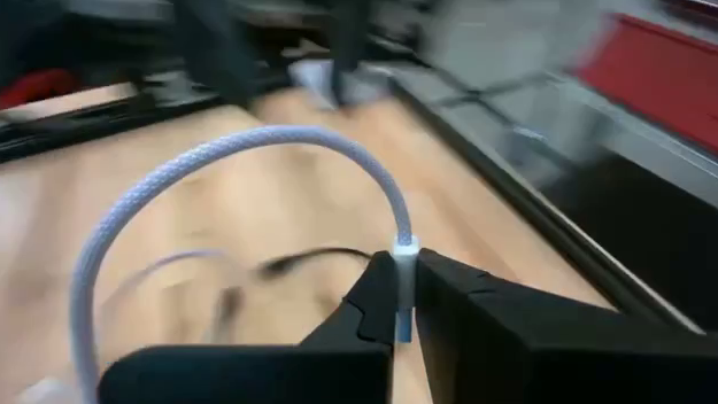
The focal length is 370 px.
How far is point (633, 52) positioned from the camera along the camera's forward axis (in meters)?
1.099

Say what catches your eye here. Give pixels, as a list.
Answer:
- white braided cable (197, 166)

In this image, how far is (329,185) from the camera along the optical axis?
451 mm

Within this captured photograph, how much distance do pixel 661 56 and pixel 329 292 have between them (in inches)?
48.20

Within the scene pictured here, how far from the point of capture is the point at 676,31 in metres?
1.017

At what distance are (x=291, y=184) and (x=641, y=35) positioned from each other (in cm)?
120.0

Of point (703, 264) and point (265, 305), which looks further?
point (703, 264)

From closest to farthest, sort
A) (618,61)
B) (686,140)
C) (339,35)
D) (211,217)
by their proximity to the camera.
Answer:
(339,35), (211,217), (686,140), (618,61)

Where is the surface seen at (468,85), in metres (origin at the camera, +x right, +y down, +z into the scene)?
(0.584, -0.623, 1.991)

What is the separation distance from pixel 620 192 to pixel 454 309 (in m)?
0.693

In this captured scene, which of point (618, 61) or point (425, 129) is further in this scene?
point (618, 61)

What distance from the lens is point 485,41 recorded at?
7.896 ft

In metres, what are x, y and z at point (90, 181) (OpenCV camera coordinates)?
(-0.353, -0.026, 0.484)

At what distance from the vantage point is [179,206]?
44.0cm

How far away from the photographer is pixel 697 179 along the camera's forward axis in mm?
972

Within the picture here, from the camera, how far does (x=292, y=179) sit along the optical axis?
0.462m

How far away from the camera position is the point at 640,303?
0.992 ft

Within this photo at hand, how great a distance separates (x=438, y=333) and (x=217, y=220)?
391 mm
